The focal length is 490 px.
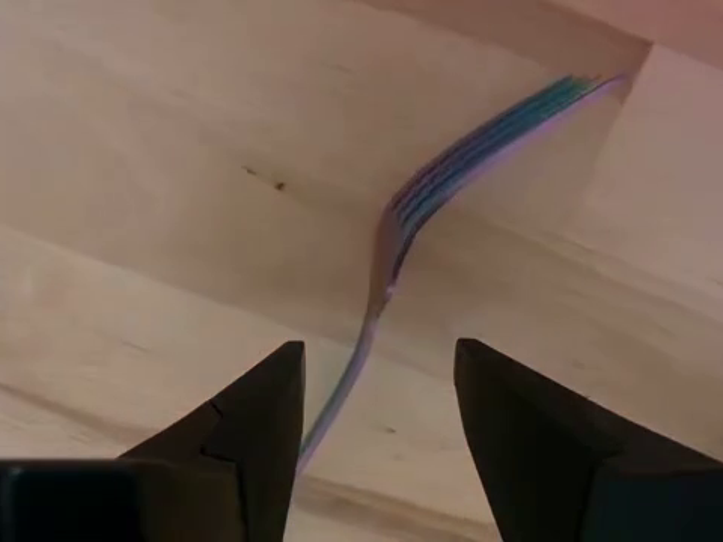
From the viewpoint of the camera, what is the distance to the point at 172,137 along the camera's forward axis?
0.370 feet

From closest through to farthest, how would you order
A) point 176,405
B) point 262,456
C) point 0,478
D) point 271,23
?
point 0,478, point 262,456, point 271,23, point 176,405

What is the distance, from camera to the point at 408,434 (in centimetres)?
13.3

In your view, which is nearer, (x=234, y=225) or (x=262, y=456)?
(x=262, y=456)

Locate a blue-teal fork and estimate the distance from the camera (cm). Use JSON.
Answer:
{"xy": [387, 271], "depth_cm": 12.1}

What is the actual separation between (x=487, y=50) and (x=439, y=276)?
0.052m

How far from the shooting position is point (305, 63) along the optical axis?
108mm

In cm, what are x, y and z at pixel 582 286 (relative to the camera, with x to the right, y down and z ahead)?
(5.4, 0.4, 12.1)

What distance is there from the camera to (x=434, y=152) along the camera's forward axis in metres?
0.113

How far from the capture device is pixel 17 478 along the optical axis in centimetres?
3.2

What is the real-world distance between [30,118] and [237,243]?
0.186 ft

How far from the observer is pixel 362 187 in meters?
0.116

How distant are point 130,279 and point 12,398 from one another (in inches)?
2.06

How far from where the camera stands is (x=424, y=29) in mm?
106

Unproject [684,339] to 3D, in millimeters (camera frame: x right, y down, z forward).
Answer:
(80, 17, 124)

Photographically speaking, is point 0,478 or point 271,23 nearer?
point 0,478

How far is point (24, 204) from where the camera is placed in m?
0.117

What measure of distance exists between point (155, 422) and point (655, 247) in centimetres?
13.7
